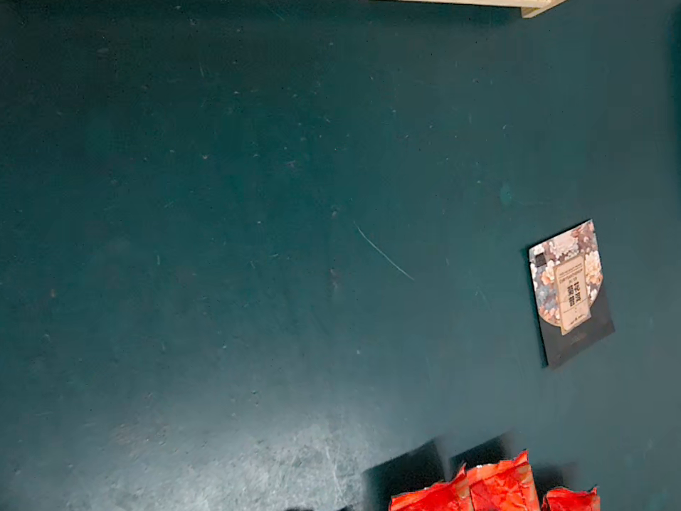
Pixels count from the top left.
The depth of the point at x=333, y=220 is 256mm.
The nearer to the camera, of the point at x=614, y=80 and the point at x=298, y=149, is the point at x=298, y=149.
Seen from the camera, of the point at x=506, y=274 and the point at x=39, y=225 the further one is the point at x=506, y=274.
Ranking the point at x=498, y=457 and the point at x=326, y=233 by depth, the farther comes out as the point at x=498, y=457.
